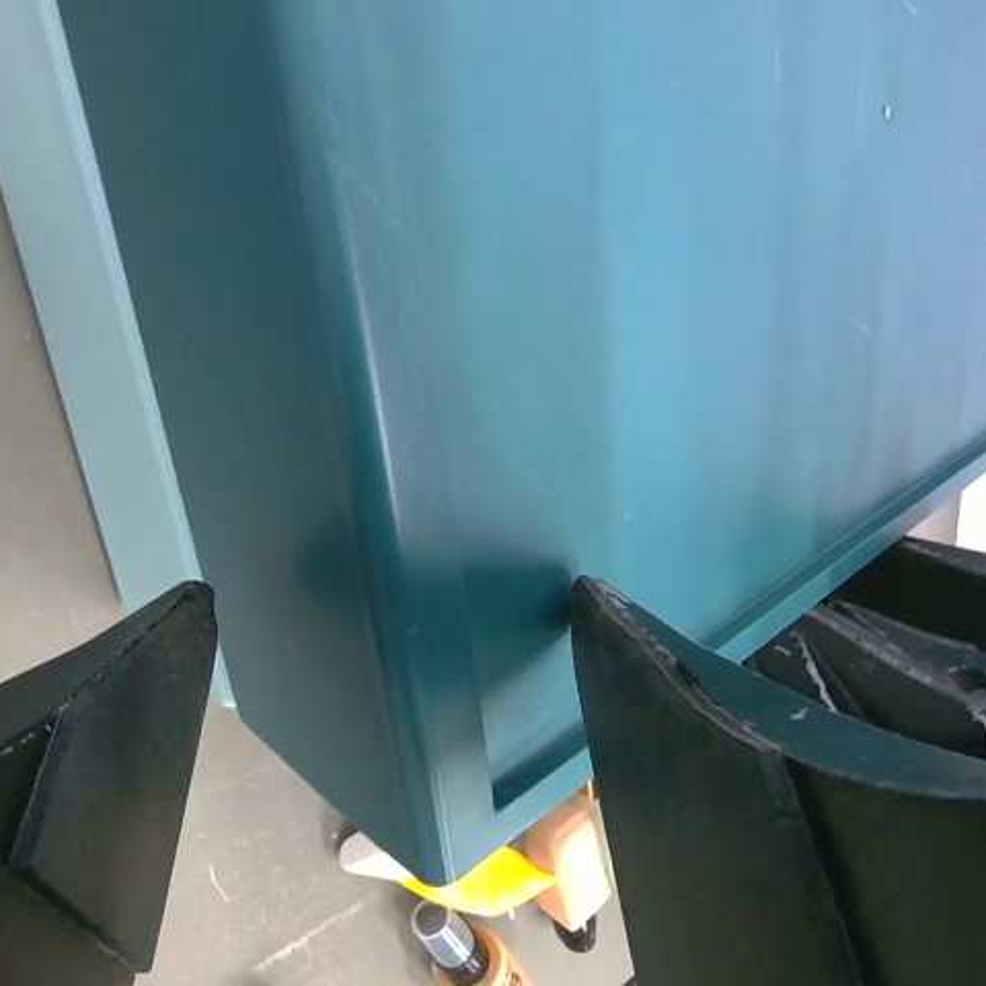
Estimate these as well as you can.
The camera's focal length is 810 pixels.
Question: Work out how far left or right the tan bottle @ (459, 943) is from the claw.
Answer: Right: 3.3 centimetres

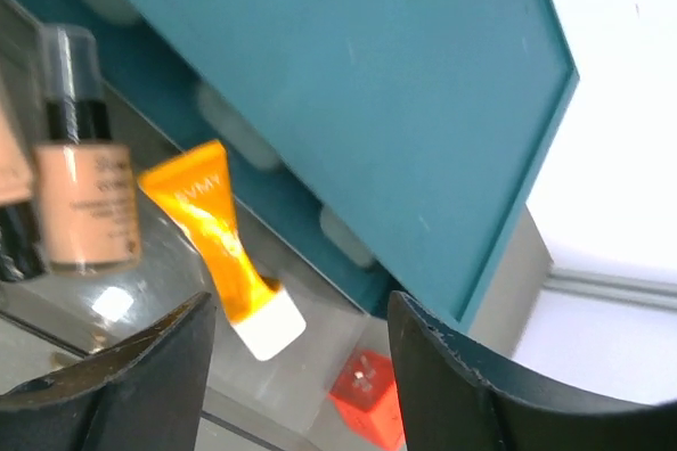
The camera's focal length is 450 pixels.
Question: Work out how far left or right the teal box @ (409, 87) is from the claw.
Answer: Right: 5.5 centimetres

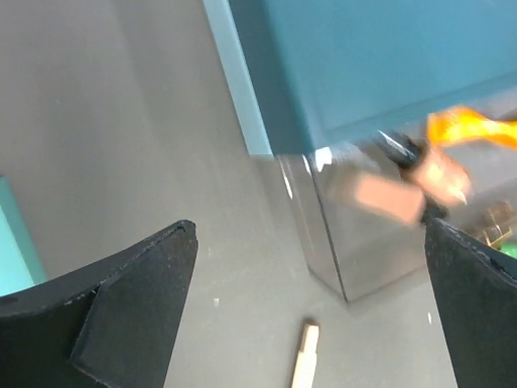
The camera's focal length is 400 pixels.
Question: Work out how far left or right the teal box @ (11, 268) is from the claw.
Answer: Left: 22.6 centimetres

